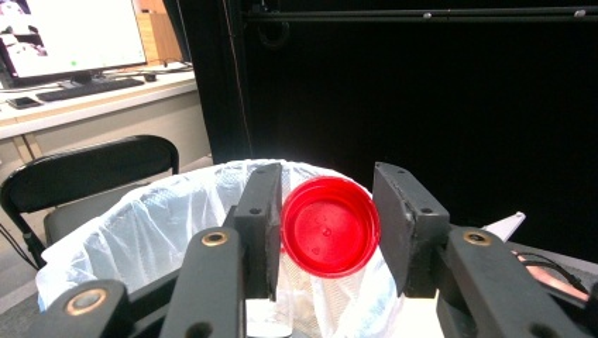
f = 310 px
Locate the red cap and estimate the distance from the camera (meters).
Answer:
(x=329, y=226), 0.1 metres
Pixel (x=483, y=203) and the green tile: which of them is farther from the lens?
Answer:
no green tile in this image
